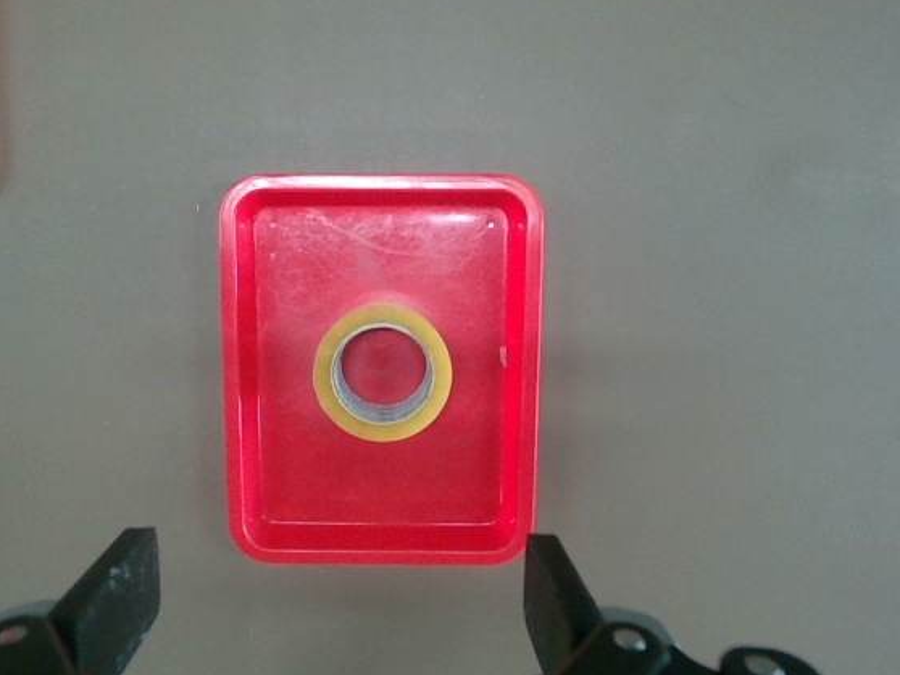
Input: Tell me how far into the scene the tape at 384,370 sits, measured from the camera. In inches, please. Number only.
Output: 21.8
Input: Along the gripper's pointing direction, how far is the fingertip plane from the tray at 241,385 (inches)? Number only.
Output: 14.3
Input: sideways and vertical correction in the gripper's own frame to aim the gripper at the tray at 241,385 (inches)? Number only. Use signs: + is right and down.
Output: [-4.3, 1.5]
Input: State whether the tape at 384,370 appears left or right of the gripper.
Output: right
